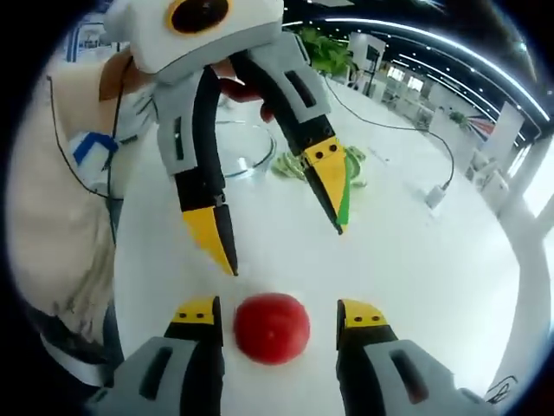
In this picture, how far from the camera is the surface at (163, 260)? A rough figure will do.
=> 181 mm
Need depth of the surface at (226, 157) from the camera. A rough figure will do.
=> 317 mm
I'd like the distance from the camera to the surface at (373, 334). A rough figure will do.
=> 62 mm
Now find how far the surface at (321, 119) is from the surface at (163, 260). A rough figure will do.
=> 223 mm
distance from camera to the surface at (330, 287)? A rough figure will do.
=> 196 mm
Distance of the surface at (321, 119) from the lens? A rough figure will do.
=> 92 mm
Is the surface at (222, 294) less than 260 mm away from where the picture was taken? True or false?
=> True
